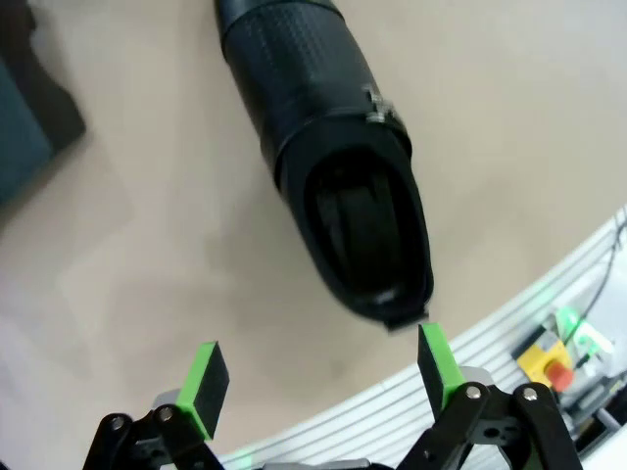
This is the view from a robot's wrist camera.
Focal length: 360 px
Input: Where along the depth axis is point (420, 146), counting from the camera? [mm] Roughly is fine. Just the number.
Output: 259
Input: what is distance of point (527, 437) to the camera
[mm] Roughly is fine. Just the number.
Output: 78
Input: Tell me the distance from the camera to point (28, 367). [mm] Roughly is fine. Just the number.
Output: 274
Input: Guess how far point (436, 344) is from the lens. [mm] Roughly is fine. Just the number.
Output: 121
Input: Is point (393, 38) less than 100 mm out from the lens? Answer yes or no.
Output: no
